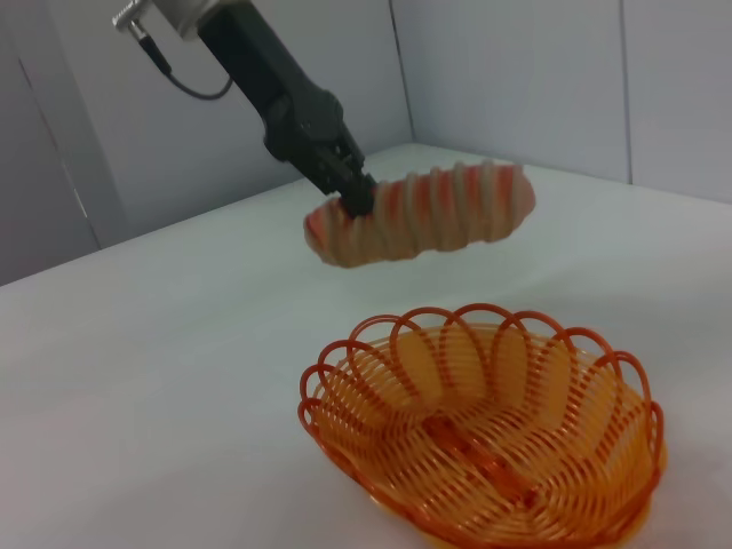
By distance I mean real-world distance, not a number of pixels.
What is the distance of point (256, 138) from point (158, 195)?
14.3cm

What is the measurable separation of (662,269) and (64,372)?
0.449m

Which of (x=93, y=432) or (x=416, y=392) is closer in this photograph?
(x=416, y=392)

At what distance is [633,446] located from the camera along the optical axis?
0.297m

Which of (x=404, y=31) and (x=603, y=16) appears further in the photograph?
(x=404, y=31)

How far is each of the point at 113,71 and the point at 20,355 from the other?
0.376 metres

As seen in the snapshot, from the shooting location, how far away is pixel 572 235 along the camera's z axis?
0.565m

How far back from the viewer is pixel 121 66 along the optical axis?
2.662ft

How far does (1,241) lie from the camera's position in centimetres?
104.8

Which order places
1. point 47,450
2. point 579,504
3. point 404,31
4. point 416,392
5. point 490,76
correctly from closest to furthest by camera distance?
point 579,504 < point 416,392 < point 47,450 < point 490,76 < point 404,31

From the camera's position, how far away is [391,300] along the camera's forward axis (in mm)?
528

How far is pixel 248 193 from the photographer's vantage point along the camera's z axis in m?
0.919

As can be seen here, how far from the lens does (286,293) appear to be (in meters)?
0.585

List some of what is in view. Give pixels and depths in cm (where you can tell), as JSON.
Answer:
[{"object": "long bread", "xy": [422, 215]}, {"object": "basket", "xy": [486, 422], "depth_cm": 35.7}]

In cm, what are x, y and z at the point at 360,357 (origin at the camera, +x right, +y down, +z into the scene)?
(-0.7, 4.6, 39.0)

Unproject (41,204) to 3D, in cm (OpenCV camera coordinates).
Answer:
(-49.9, -10.8, 105.0)

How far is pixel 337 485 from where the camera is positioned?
349mm

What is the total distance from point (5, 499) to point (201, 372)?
0.141m
